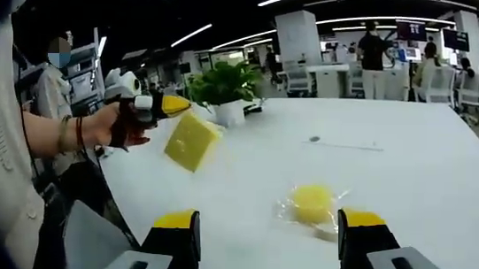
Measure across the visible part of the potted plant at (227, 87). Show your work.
Actual size ~ 26.4 cm
Edges: (211, 106), (248, 65)
Size in pixels = sqrt((248 - 211)**2 + (106 - 65)**2) = 55 px
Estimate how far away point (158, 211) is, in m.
0.39
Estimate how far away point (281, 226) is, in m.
0.33
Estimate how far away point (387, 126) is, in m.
0.63
